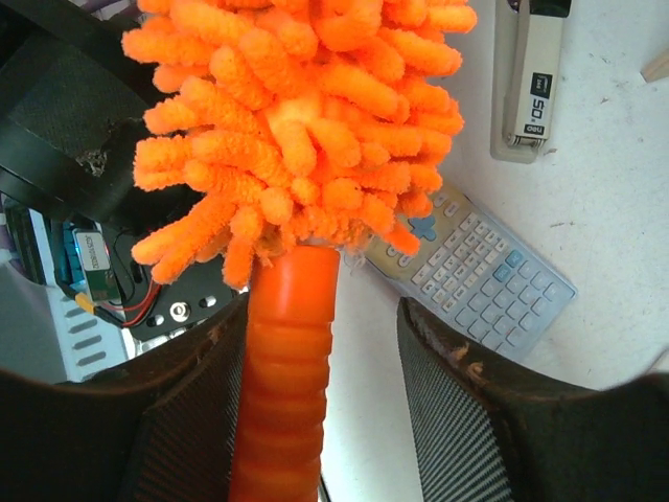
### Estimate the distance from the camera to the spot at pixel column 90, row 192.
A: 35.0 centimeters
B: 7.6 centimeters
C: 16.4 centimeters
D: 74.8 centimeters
C: 16.4 centimeters

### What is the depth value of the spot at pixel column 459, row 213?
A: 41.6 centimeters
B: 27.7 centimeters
B: 27.7 centimeters

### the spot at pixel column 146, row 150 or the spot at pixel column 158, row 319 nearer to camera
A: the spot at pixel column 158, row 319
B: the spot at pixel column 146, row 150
B: the spot at pixel column 146, row 150

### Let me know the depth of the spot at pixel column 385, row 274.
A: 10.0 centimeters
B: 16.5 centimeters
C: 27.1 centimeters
C: 27.1 centimeters

